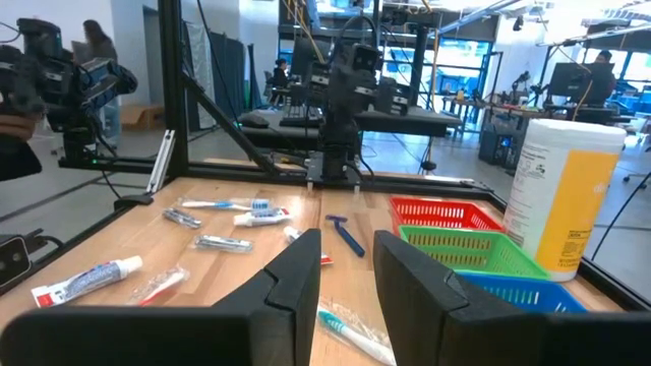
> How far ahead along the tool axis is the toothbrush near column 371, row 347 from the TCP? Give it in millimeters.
141 mm.
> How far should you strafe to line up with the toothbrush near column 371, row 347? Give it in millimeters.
Right 35 mm.
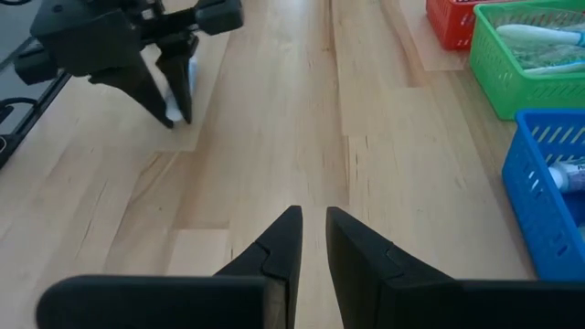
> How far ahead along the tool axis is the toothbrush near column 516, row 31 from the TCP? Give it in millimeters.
196 mm.
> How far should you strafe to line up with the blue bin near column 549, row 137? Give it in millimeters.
Right 170 mm.
